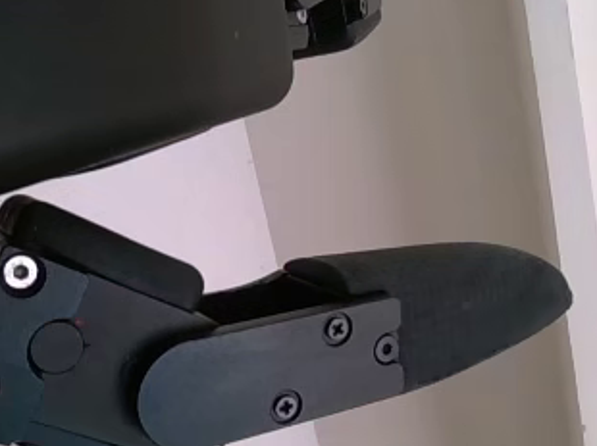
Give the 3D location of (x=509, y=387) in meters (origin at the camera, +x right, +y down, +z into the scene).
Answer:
(0.160, 0.126, 0.587)

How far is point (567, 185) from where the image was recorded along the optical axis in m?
0.52

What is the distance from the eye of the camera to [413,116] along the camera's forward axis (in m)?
0.55

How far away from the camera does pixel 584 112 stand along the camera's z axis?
1.726 feet

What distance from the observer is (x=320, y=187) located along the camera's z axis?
1.892 feet

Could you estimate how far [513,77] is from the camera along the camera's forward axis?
1.730 ft

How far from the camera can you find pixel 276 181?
0.58 meters

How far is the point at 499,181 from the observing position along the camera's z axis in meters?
0.55

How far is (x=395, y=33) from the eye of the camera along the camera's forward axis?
21.24 inches

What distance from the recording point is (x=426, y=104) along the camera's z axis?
54.6 cm
